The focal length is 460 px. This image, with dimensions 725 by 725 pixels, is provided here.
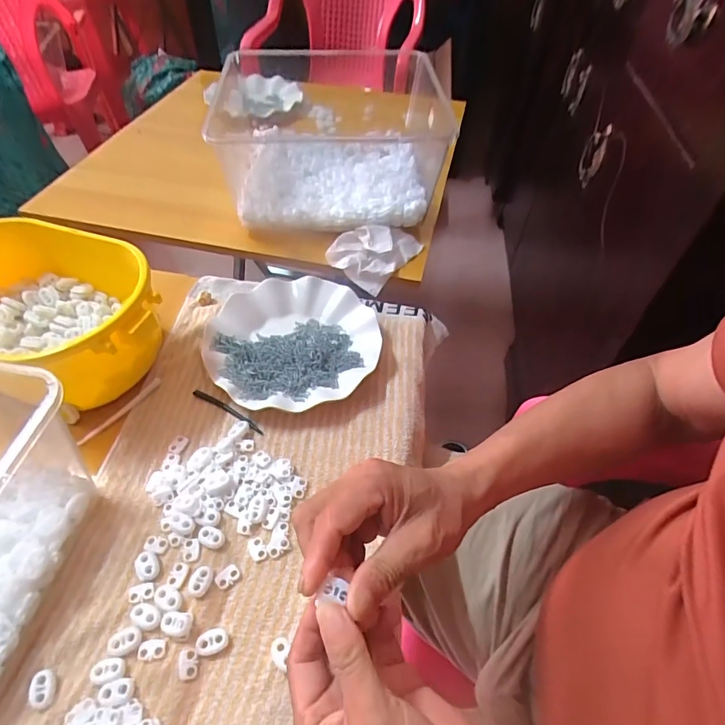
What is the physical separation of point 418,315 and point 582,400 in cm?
21.6

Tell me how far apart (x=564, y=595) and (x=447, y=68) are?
5.667ft

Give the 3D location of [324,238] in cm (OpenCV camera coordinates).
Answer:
(-5.4, -17.4, 65.5)

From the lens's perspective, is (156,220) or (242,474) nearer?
(242,474)

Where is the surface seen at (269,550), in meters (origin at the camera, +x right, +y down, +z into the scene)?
(-0.075, 0.152, 0.368)

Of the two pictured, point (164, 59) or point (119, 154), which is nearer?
point (119, 154)

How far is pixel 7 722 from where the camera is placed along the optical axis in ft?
0.950

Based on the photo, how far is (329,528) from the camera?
0.285 metres

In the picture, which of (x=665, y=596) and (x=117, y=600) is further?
(x=117, y=600)

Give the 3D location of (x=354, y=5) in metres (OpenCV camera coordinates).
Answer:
(-0.030, -1.217, 1.621)

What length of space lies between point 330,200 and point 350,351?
27.4cm

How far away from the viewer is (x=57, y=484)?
14.37 inches

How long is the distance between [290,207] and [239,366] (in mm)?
284

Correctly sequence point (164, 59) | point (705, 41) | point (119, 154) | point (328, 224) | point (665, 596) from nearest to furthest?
1. point (665, 596)
2. point (705, 41)
3. point (328, 224)
4. point (119, 154)
5. point (164, 59)

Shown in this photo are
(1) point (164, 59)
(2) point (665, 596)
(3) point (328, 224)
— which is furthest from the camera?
(1) point (164, 59)

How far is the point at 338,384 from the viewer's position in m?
0.464

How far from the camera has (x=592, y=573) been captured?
1.101 feet

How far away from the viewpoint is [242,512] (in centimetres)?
38.5

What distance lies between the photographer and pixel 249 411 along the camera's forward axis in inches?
17.16

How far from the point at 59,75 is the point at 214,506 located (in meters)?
1.611

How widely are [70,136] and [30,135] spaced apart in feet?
2.504

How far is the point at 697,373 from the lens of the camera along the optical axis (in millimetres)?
359

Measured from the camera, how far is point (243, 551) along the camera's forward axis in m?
0.368
